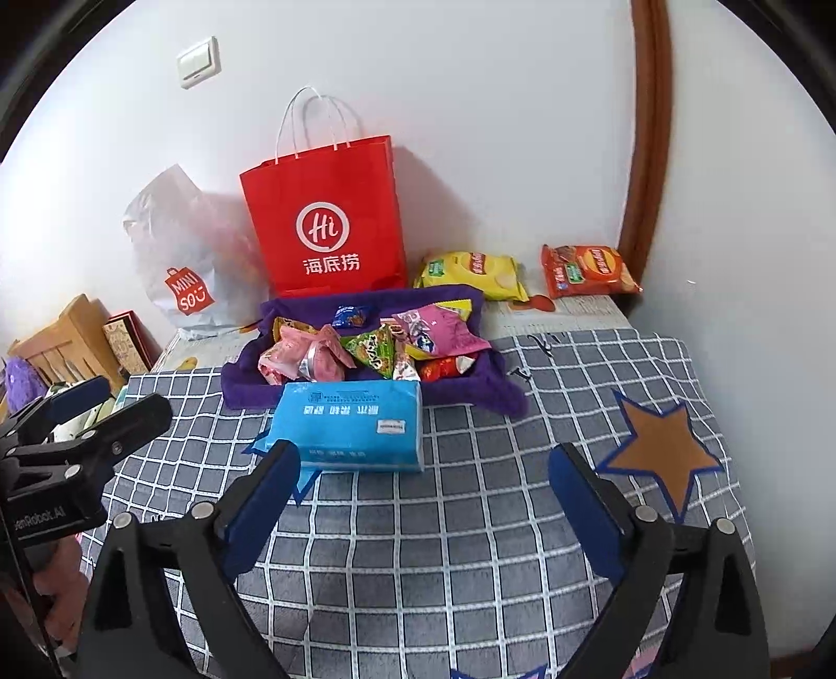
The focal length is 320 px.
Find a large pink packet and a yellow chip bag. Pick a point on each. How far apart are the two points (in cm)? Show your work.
Large pink packet: at (433, 328), depth ≈ 38.3 cm
Yellow chip bag: at (491, 274), depth ≈ 52.9 cm
Gap in the image plane ≈ 14.8 cm
Depth gap = 52.9 − 38.3 = 14.6 cm
Total distance = √(gap in the image plane² + depth gap²) = √(14.8² + 14.6²) = 20.8 cm
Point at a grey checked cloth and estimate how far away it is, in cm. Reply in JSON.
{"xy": [460, 564], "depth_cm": 23.8}
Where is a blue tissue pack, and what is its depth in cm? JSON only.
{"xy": [358, 425], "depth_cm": 29.6}
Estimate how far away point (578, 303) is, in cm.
52.4
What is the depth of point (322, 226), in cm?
44.1
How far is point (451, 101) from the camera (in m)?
0.40
